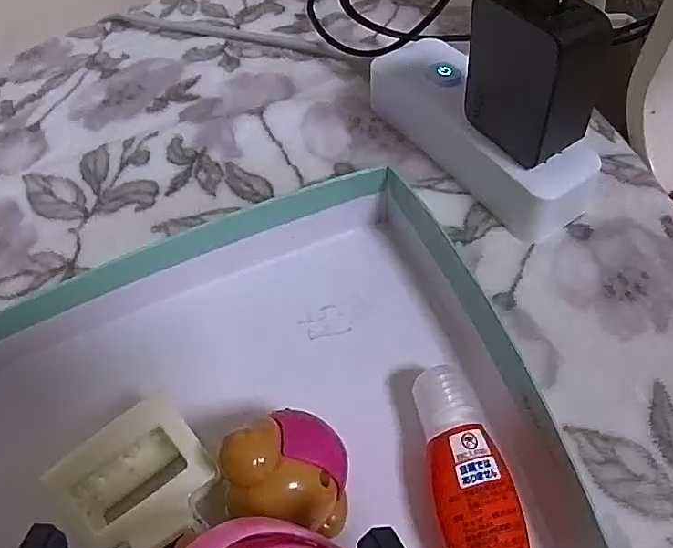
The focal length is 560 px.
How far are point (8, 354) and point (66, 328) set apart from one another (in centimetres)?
3.0

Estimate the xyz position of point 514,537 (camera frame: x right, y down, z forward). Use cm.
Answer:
(5.7, 7.4, 15.0)

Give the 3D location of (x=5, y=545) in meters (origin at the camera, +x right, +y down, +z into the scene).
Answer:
(-0.123, 0.100, 0.166)

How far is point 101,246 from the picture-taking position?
249 mm

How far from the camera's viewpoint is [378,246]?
0.775 feet

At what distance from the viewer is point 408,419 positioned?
19.3 centimetres

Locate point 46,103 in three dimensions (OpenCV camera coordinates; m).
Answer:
(-0.182, -0.122, 0.327)

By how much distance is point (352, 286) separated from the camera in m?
0.226

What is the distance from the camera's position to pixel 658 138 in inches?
10.81

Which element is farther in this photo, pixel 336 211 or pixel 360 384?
pixel 336 211

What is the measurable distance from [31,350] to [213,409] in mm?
88

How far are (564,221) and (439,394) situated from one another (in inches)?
4.42

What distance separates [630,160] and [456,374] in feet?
0.571

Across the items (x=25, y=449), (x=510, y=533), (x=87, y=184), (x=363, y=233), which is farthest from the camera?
(x=87, y=184)

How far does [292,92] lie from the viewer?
0.302 meters

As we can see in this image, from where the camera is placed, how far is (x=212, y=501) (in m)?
0.160

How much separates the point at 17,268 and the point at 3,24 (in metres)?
0.281

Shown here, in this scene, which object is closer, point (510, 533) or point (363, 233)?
point (510, 533)

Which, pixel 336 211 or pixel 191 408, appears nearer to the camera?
pixel 191 408

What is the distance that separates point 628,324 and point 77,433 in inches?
9.01

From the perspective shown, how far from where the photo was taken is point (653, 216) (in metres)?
0.248

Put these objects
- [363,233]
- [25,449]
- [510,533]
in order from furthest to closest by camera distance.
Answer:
[363,233], [25,449], [510,533]

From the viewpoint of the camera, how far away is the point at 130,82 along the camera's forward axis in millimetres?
325
